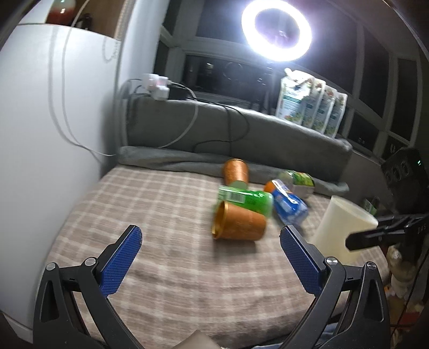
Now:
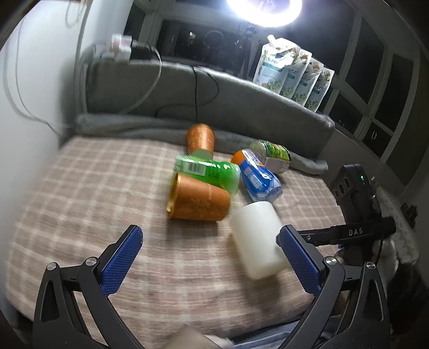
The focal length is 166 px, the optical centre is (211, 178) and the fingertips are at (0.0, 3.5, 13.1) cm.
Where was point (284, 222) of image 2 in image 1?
[311, 240]
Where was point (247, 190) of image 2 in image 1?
[278, 214]
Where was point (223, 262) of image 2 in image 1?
[261, 274]
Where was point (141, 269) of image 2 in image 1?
[193, 280]
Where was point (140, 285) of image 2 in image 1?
[191, 294]
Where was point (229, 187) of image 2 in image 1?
[264, 212]
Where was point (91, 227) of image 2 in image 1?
[145, 246]
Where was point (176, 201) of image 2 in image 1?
[224, 224]
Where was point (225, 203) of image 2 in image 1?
[262, 225]
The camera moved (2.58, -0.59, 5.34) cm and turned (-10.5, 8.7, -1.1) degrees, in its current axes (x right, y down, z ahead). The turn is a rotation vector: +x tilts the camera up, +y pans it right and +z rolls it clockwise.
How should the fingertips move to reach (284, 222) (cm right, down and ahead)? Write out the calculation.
Same point in image 1: (311, 240)
Lens distortion: too large to triangulate
Depth by eye ~ 30.8 cm
Right of the camera ~ 15.0 cm
Down from the camera ~ 8.9 cm
Offset = (right, down, depth) - fingertips = (15.0, 8.9, 30.8) - (0.0, 3.5, 13.1) = (15.0, 5.4, 17.7) cm
Would closing now pinch that exact spot? no
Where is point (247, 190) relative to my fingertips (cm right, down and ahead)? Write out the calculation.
Same point in image 1: (278, 214)
Lens distortion: small
Corrected for the turn = (278, 214) rotated by (10.5, -8.7, 1.1) degrees = (249, 183)
Shift in y = 183 - 190 = -7 px, too small to triangulate
Depth by eye ~ 33.3 cm
Right of the camera ~ 7.4 cm
Down from the camera ~ 2.4 cm
Offset = (right, down, depth) - fingertips = (7.4, 2.4, 33.3) - (0.0, 3.5, 13.1) = (7.4, -1.1, 20.2) cm
Would closing now pinch that exact spot? no
